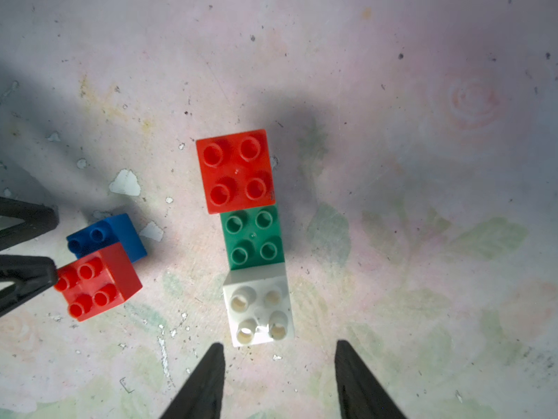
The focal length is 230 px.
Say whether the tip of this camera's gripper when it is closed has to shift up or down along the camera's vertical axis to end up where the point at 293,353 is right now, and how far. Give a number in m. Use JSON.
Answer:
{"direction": "down", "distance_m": 0.052}

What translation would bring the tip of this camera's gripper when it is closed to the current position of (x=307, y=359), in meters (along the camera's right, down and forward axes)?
(0.024, 0.057, 0.088)

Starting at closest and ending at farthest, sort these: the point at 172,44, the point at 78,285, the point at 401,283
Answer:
1. the point at 78,285
2. the point at 172,44
3. the point at 401,283

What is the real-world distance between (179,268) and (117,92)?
0.12m

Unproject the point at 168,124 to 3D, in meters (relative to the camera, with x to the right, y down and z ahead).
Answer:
(-0.076, -0.054, 0.159)

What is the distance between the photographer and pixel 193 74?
0.512 ft

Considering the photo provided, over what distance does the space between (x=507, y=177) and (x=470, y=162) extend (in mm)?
29

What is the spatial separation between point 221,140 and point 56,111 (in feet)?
0.46

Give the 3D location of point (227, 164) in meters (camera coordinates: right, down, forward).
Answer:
(-0.023, -0.019, 0.105)

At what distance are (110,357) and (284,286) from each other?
16.6 cm

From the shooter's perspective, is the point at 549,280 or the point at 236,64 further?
the point at 549,280

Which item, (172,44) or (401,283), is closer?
(172,44)

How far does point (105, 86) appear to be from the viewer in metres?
0.15

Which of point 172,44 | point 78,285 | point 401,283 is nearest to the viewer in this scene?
point 78,285

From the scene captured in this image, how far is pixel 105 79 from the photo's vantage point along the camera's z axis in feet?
0.51

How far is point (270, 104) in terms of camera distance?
0.524 ft

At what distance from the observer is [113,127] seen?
15.8 centimetres

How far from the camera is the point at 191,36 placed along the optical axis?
6.04 inches

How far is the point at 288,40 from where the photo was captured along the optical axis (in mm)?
156

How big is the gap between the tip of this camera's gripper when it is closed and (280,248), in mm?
47

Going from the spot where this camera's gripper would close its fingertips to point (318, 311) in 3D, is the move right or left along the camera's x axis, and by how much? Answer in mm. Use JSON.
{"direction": "right", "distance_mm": 32}

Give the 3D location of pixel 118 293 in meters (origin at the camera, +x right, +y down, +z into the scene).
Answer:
(-0.093, 0.045, 0.132)

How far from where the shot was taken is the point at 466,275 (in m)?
0.18

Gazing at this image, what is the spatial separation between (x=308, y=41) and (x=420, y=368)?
0.784 feet

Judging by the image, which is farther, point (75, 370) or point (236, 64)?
point (75, 370)

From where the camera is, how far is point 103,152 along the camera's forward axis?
0.16 meters

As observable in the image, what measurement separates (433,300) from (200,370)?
0.577 ft
